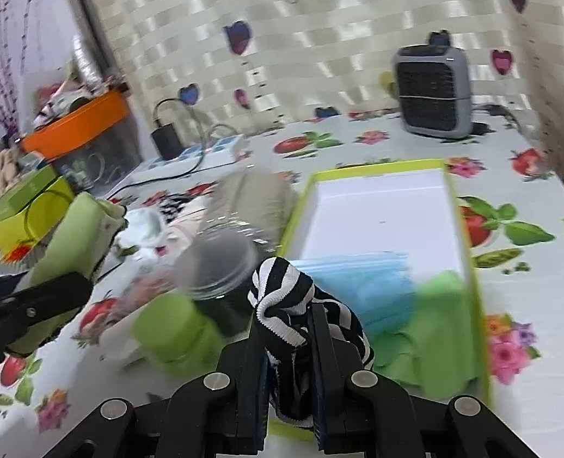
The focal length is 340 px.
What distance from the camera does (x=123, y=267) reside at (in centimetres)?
41.1

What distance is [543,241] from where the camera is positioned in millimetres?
231

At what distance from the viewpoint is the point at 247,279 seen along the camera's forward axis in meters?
0.25

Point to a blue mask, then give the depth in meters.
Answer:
(374,285), 0.195 meters

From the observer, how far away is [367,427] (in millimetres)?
64

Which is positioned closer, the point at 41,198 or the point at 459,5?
the point at 459,5

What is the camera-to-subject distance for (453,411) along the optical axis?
0.06m

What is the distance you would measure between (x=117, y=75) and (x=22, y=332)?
738 mm

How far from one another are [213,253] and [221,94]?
0.50m

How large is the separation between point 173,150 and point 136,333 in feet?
1.61

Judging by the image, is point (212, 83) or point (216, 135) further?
point (216, 135)

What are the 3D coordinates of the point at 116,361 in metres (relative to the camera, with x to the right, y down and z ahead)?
(-0.149, 0.119, 0.259)

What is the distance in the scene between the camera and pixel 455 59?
35.2cm

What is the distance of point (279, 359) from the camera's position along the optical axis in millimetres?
95

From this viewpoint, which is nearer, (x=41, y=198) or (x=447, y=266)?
(x=447, y=266)

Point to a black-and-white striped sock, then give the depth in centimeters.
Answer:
(287, 307), 11.1 centimeters

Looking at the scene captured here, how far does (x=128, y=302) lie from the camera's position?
1.044ft

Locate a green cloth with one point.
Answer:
(434,329)

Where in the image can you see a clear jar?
(227, 247)

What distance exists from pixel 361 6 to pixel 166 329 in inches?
22.03

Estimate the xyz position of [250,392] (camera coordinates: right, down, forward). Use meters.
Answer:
(-0.008, 0.040, 0.075)

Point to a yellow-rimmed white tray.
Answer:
[478, 302]

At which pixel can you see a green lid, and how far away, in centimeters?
[173, 329], 20.9 centimeters
